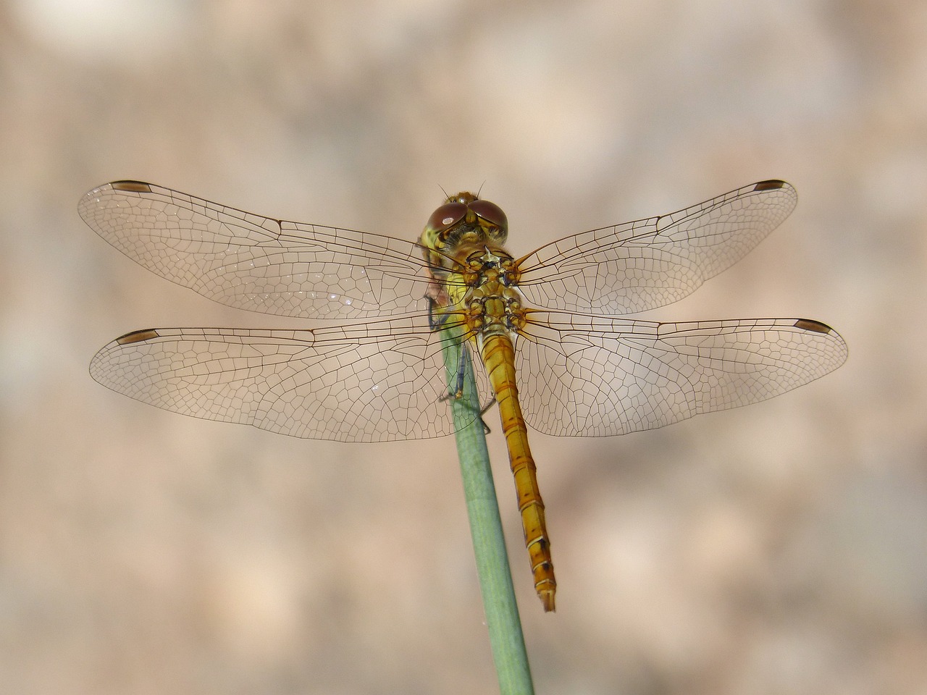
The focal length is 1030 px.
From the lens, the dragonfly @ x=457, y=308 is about 0.078 meters away.
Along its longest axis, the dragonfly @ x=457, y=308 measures 0.056 meters.
